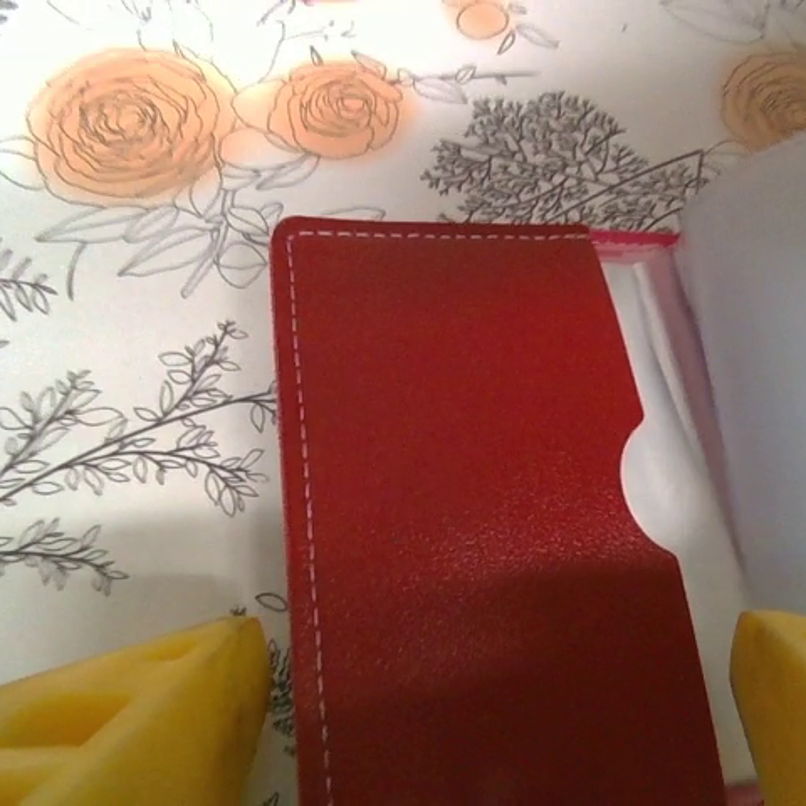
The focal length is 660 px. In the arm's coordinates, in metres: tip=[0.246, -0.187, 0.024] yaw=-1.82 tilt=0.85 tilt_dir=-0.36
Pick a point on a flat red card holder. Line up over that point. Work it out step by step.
Flat red card holder: at (467, 538)
Spot straight below the gripper: (500, 643)
Gap right in the image ~ -0.005 m
Gap up in the image ~ 0.014 m
Image right, in the arm's axes = (cos(yaw), sin(yaw)) = (cos(-1.82), sin(-1.82)) = (-0.247, -0.969)
Image up, in the arm's axes = (-sin(yaw), cos(yaw)) = (0.969, -0.247)
Move = gap right * image right + gap up * image up = -0.005 * (-0.247, -0.969) + 0.014 * (0.969, -0.247) = (0.015, 0.001) m
New position = tip + move = (0.246, -0.187) + (0.015, 0.001) = (0.261, -0.186) m
Distance to move = sqrt(0.015**2 + 0.001**2) = 0.015 m
Lined up to begin with (within 0.02 m)? 0.015 < 0.02, so yes
